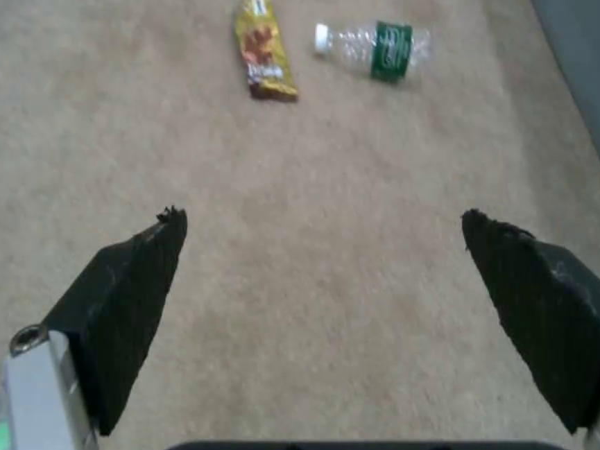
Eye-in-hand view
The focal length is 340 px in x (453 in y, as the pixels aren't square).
What's the camera depth reading for the green label near column 391, row 51 (inches)? Digits only.
19.3
What's the camera depth reading for the spot at pixel column 314, row 53 (inches)? Digits only.
21.1
What's the camera depth reading for the yellow-brown snack wrapper near column 264, row 46 (inches)? Digits only.
20.0
What's the camera depth reading for the spot at pixel column 54, row 31 (inches)? Digits only.
18.3
What's the camera depth reading for the spot at pixel column 473, row 132 (inches)? Digits only.
19.8
What's the camera depth reading for the spot at pixel column 438, row 234 (inches)? Digits only.
15.6
